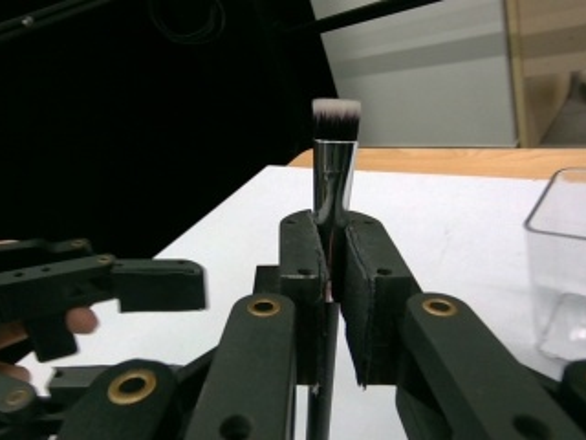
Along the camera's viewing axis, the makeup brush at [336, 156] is 9 cm out.
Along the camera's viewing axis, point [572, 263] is 20 cm out.
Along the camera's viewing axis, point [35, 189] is 103 cm out.
